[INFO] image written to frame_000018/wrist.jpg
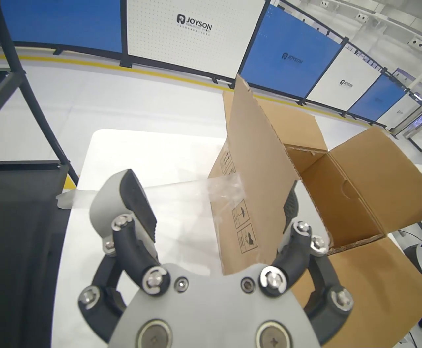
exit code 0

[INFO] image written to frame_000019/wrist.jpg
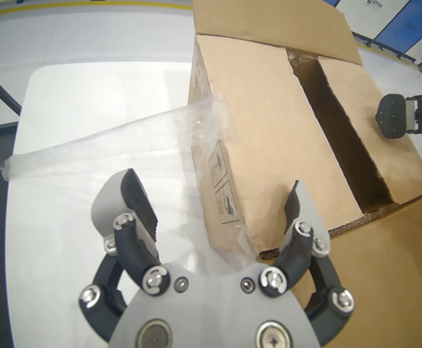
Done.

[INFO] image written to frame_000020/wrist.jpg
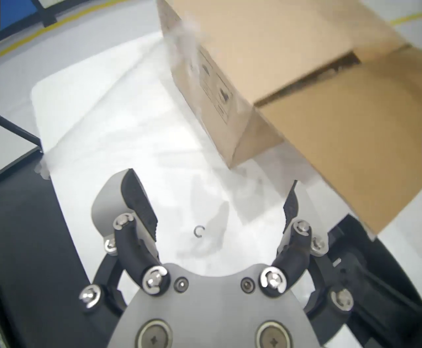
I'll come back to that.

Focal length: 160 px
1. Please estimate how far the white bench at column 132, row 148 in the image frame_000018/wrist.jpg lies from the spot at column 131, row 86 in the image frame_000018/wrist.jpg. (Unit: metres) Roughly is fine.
Approximately 1.7 m.
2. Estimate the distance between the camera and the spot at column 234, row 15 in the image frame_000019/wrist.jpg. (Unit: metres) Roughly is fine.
Approximately 0.2 m.
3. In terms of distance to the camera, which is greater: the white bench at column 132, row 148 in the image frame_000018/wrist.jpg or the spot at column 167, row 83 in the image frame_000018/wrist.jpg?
The spot at column 167, row 83 in the image frame_000018/wrist.jpg.
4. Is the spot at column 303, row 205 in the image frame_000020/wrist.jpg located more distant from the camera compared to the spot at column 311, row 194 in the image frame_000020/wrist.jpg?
No.
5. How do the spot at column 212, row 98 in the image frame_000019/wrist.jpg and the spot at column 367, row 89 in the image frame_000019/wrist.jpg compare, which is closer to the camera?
The spot at column 212, row 98 in the image frame_000019/wrist.jpg.
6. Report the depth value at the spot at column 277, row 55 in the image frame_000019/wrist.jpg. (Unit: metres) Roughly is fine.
Approximately 0.2 m.
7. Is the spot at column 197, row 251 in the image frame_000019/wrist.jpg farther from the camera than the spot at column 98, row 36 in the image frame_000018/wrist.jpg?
No.
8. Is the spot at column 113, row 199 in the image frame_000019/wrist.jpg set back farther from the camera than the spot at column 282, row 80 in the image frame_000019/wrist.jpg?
No.
